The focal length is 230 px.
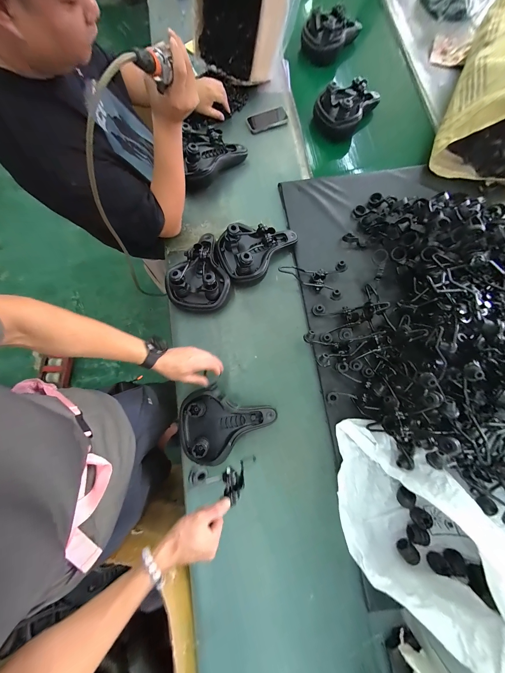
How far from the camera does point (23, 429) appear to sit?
26.3cm

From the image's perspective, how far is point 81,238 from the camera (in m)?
1.547

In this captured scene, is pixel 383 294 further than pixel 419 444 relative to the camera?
Yes

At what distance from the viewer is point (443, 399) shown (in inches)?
18.94

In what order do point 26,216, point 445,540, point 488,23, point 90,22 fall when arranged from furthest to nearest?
point 26,216 > point 488,23 > point 445,540 > point 90,22

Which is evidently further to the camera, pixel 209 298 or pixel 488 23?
pixel 488 23

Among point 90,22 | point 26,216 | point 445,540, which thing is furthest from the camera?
point 26,216

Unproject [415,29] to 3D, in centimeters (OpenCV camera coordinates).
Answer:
(72.3, -136.6, 102.4)

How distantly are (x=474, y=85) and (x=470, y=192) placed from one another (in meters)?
0.312

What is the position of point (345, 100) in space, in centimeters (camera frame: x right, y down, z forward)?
(31.7, -80.3, 78.3)

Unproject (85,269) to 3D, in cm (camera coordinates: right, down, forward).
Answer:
(-119.7, -48.3, 165.4)

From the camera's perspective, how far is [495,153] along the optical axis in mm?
744

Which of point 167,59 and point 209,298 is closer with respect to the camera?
point 167,59

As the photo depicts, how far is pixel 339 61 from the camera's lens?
0.948 m

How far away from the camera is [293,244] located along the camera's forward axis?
0.730 meters

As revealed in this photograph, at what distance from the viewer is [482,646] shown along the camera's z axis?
385mm

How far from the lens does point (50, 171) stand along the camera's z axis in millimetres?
529

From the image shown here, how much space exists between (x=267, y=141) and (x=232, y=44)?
33.7 centimetres

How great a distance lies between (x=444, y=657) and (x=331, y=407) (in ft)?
1.643

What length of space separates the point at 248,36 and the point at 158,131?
60.1 centimetres

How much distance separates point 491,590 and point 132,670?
97.7 centimetres

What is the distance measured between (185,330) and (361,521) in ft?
2.278

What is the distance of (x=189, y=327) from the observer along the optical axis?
28.62 inches
